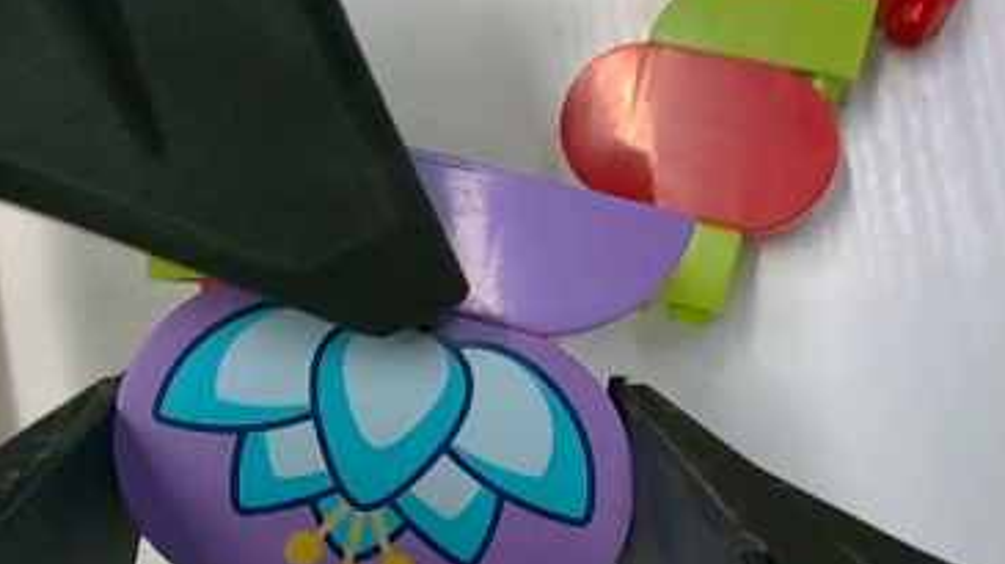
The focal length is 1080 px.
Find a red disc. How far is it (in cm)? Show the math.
Position in the image: (711, 138)
Opposite edges: (564, 101), (834, 168)
Size in the image = sqrt((834 - 564)**2 + (168 - 101)**2) = 278 px
Real size ~ 6.3 cm
Distance from the camera = focal length * real size / size in the image = 1080 * 6.3 / 278 = 24.5 cm
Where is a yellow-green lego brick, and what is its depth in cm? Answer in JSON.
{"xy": [761, 17], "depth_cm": 24.4}
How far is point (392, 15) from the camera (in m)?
0.304
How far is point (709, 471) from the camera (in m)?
0.107
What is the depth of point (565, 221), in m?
0.120
